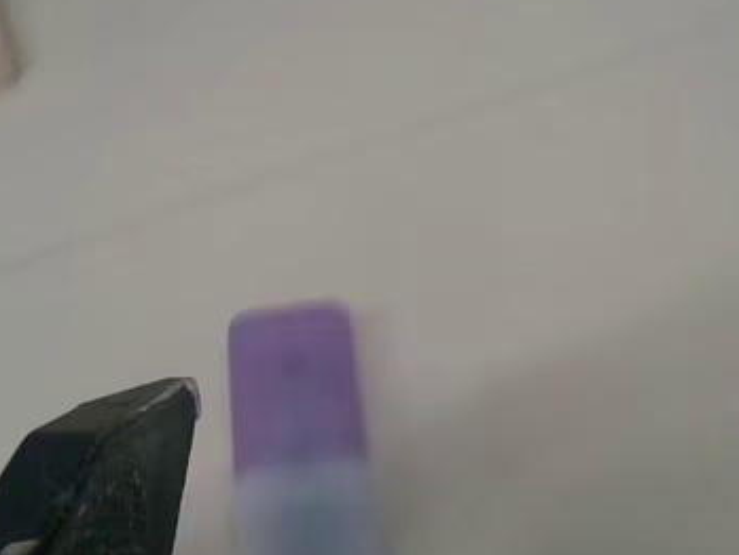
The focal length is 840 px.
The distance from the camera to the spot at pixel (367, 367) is 19 centimeters.
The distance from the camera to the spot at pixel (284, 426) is 16 centimeters.
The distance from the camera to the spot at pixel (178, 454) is 10 centimeters.
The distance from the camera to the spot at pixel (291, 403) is 16 centimeters.
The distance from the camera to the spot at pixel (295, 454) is 16 centimeters.
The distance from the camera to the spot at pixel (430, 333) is 19 centimeters.
